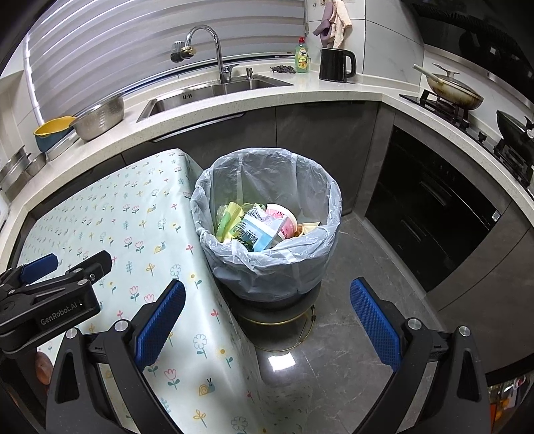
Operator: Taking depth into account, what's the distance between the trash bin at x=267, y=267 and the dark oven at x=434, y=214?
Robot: 0.821 m
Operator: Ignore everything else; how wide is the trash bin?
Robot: 0.214 m
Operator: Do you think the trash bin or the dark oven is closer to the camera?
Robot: The trash bin
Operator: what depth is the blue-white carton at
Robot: 0.335 m
